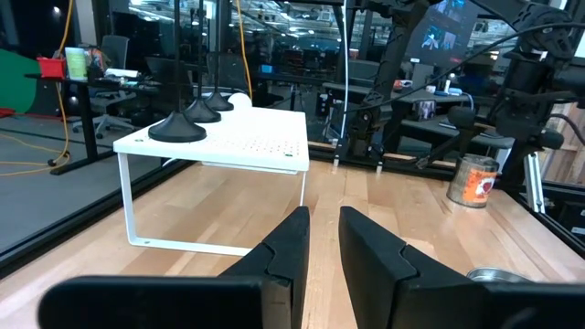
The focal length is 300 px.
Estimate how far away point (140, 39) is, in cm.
324.7
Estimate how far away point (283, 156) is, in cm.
33.3
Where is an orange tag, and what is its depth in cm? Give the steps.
Pixel: (482, 178)
Endpoints: (473, 202), (484, 171)
Size in the image = sqrt((484 - 473)^2 + (202 - 171)^2) = 33 px
Physical size ≈ 6.4 cm
Depth = focal length * physical size / size in the image = 300 * 6.4 / 33 = 58.2 cm
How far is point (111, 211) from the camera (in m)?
0.438
